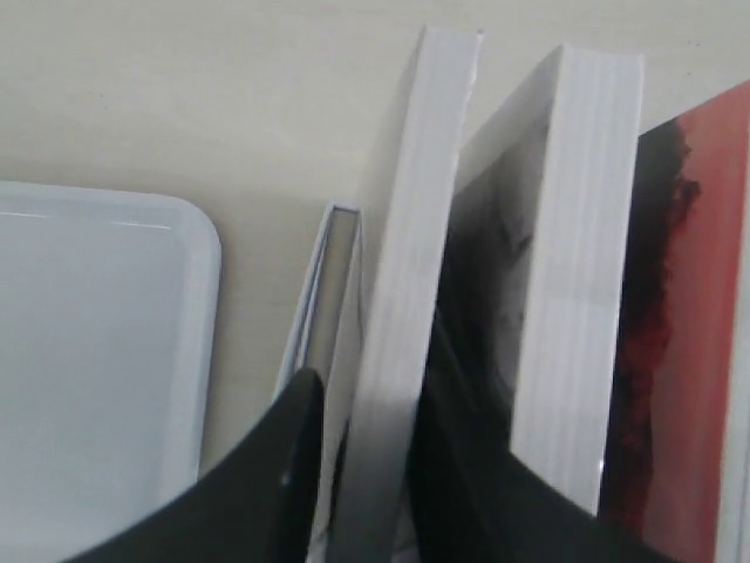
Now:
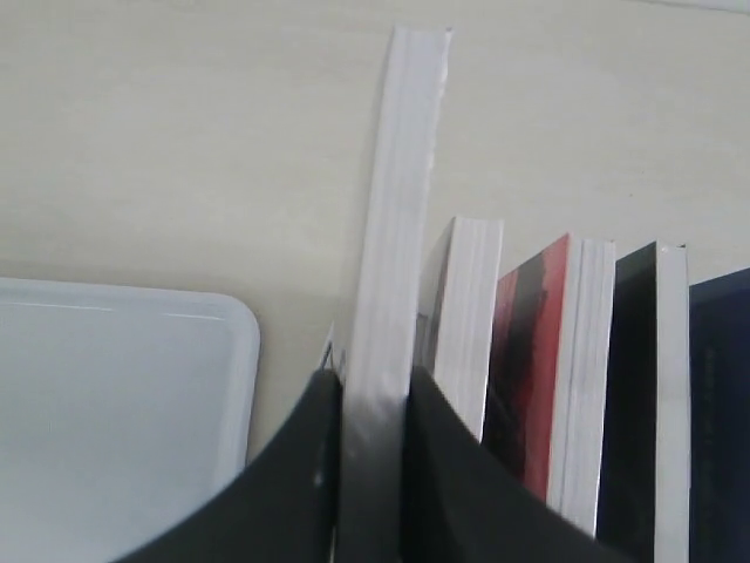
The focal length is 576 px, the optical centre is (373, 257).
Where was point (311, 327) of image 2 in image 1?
[285, 239]
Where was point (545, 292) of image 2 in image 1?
[691, 185]
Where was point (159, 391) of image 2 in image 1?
[91, 317]
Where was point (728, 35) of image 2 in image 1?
out of view
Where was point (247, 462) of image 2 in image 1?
[209, 404]
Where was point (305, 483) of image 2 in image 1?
on the gripper
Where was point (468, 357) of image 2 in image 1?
[584, 291]
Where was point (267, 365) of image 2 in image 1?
[231, 286]
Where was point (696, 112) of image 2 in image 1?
out of view
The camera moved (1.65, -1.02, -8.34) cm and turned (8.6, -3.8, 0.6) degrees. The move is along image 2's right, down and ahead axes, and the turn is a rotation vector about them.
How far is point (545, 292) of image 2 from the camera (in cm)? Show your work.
In image 1: (691, 185)
Lens distortion: small
With the camera's turn undone = (691, 185) rotated by (-8.6, 3.8, -0.6) degrees = (740, 267)
Parallax in x = 740 - 545 = 195 px
Pixels from centre = 740 - 373 = 367 px
Depth = (focal length * move right - pixels from centre * move ahead) / parallax = (576 * 1.65 - 367 * (-8.34)) / 195 = (950.4 - (-3060.78)) / 195 = 4011.18 / 195 = 20.6 cm
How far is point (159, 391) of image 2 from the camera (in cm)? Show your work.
In image 1: (91, 317)
Lens distortion: small
With the camera's turn undone = (91, 317) rotated by (-8.6, 3.8, -0.6) degrees = (131, 406)
Parallax in x = 131 - 159 = -28 px
Pixels from centre = 131 - 373 = -242 px
Depth = (focal length * move right - pixels from centre * move ahead) / parallax = (576 * 1.65 - (-242) * (-8.34)) / (-28) = (950.4 - 2018.28) / (-28) = -1067.88 / (-28) = 38.1 cm
